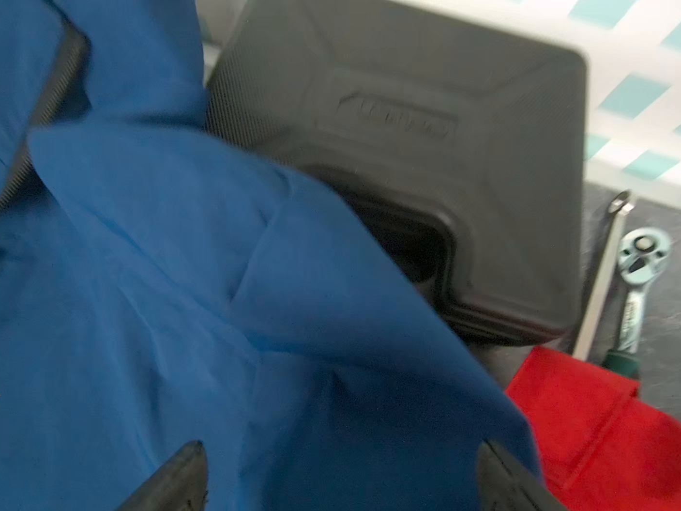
Operator: Tell me how far the end effector's fingertips are from the zipper at (74, 45). (Unit: millimeters) Digits only.
Robot: 198
Operator: camera image wise should i go up or down to be aiming at the black case at (419, 107)
Robot: up
Operator: left shift needed to align gripper with the black case at (419, 107)? (Y/N)
Robot: N
Operator: How far forward of the tool tip is the black case at (419, 107), along the tool axis, in millimeters? Digits only.
Robot: 160
